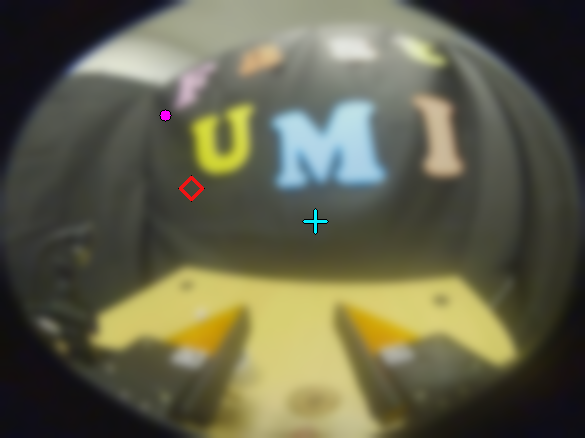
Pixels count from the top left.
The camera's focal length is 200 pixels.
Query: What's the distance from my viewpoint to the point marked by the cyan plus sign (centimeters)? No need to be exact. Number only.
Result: 63
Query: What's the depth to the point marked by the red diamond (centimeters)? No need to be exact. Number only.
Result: 79
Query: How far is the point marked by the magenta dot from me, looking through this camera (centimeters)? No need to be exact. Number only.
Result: 80
